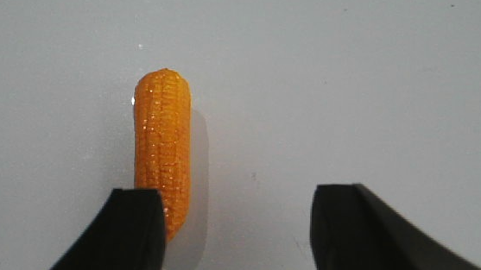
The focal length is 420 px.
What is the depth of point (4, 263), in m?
0.313
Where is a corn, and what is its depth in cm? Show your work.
Location: (162, 93)
Endpoints: (135, 154), (189, 154)
Size in pixels = 189 - 135 = 54 px
True size ≈ 3.9 cm
Depth = focal length · true size / size in pixels = 420 · 3.9 / 54 = 30.3 cm
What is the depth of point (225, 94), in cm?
37.1
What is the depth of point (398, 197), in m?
0.320
